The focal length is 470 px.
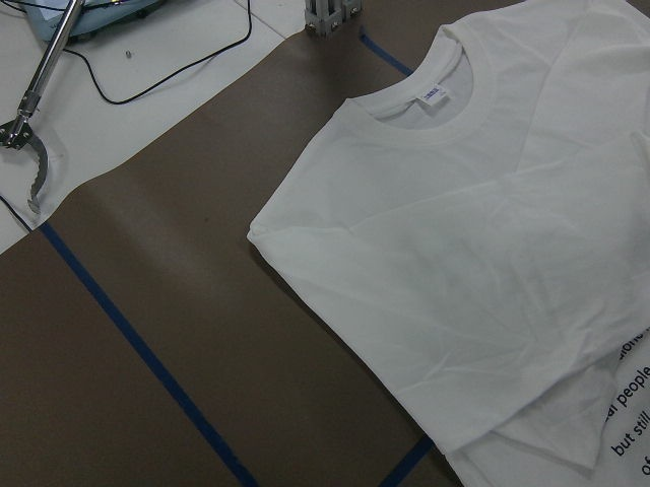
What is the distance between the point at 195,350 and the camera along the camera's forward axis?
0.413 meters

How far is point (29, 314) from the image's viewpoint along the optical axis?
0.435 m

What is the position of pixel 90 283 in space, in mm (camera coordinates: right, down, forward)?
(-220, 35, 444)

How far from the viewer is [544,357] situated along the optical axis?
0.390 metres

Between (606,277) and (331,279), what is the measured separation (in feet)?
0.796

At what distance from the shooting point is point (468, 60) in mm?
532

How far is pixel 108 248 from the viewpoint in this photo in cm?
45.8

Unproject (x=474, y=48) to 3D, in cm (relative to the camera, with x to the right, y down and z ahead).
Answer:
(17.1, -22.7, 53.9)

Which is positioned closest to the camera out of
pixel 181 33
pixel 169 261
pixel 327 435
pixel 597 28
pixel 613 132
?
pixel 327 435

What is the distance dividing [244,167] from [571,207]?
1.057ft

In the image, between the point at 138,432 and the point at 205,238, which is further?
the point at 205,238

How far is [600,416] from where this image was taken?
1.214ft

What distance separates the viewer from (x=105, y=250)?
457mm

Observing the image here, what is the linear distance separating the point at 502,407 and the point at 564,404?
49 mm

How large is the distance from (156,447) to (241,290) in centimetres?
14.6

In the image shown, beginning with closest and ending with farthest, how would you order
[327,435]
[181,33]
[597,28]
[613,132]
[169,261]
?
[327,435]
[169,261]
[613,132]
[597,28]
[181,33]

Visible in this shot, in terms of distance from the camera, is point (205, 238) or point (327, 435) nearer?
point (327, 435)

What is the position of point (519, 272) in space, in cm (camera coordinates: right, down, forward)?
(17.4, 2.3, 42.3)

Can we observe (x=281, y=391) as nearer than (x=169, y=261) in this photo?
Yes

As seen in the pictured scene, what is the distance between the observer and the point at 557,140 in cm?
48.2

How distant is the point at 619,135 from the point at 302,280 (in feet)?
1.163

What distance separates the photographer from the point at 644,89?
0.502 meters

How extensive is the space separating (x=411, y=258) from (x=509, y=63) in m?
0.266
